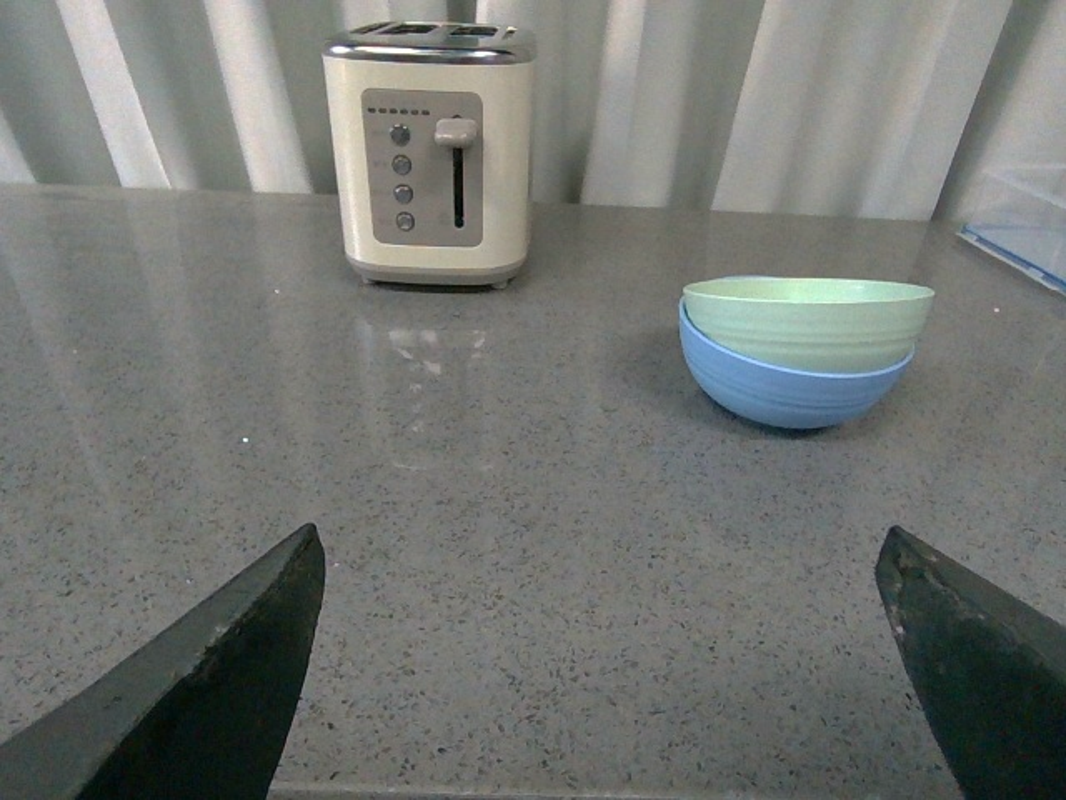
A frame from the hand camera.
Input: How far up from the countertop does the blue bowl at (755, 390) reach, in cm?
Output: 5.0 cm
